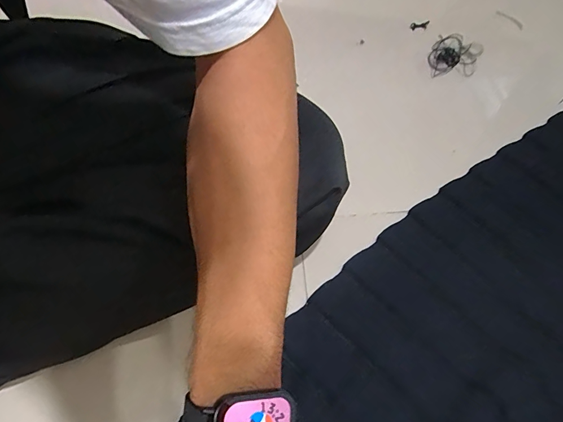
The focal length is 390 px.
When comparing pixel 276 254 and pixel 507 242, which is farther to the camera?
pixel 507 242

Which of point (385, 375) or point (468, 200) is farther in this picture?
point (468, 200)

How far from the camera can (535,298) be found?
37.6 cm

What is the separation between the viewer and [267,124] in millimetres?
236

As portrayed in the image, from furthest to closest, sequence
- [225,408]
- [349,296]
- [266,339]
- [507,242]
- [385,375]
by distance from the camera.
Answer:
[507,242], [349,296], [385,375], [266,339], [225,408]

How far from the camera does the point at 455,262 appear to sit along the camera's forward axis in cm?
38.1

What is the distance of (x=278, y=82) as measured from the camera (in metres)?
0.251

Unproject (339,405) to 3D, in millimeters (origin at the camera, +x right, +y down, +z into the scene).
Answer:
(48, 161, 315)

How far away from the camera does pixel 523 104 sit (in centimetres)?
67.8

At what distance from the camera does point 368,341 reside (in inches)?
13.33

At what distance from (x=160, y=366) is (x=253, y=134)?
0.721ft

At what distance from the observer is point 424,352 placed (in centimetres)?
33.5

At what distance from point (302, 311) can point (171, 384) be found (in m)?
0.125

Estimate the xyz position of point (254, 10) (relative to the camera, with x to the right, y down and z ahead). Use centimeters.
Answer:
(-1.6, -12.0, 23.6)

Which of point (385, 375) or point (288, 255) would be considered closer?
point (288, 255)

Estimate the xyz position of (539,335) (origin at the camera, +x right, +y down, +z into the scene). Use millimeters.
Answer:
(240, 116, 351)

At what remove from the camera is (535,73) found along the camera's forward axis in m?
0.571

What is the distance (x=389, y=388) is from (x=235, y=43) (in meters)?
0.289

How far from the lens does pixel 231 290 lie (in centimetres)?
22.5

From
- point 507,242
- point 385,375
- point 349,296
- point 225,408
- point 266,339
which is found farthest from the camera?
point 507,242

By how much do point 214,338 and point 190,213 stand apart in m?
0.082

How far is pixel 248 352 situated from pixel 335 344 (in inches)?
5.46

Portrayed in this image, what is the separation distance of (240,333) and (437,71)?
0.455m
